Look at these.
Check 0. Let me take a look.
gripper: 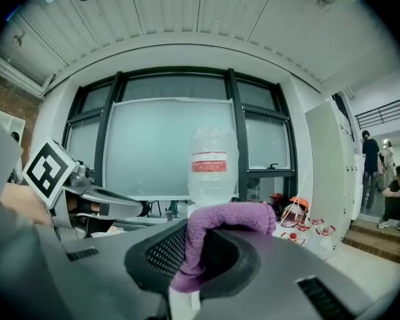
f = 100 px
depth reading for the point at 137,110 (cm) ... 112.6
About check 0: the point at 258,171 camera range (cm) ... 112.6
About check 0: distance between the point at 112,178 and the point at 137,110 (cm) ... 89.0
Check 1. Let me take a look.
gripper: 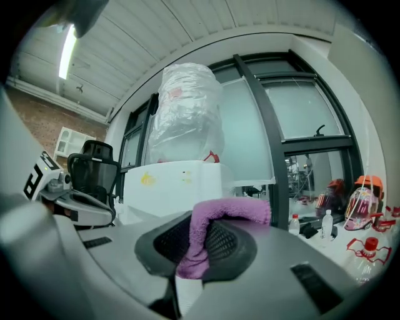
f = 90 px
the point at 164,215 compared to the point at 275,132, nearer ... point at 164,215
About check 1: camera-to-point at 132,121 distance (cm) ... 194.2
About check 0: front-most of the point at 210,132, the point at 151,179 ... point at 210,132
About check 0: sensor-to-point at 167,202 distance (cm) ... 112.7
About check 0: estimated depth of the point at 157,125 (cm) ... 113.0
